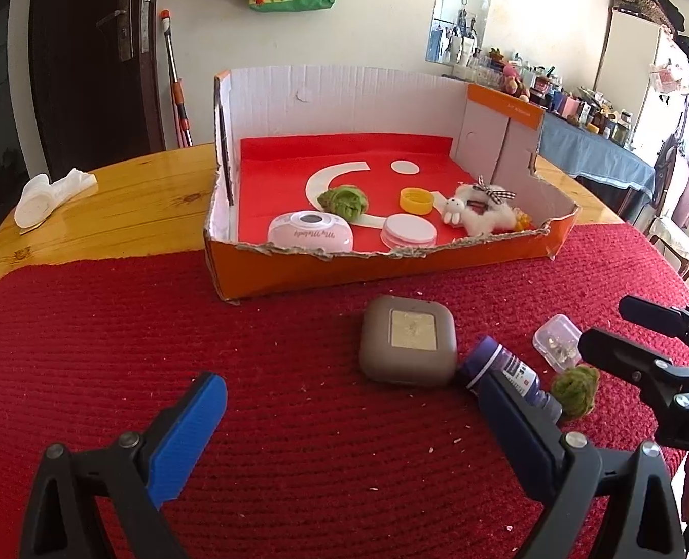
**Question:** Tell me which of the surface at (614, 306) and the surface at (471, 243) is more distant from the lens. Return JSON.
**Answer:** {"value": "surface at (614, 306)"}

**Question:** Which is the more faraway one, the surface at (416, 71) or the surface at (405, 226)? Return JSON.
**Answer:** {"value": "surface at (416, 71)"}

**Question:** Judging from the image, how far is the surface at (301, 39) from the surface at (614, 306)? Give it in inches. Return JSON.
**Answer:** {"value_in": 52.1}

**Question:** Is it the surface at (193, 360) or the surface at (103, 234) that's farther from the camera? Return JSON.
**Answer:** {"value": "surface at (103, 234)"}

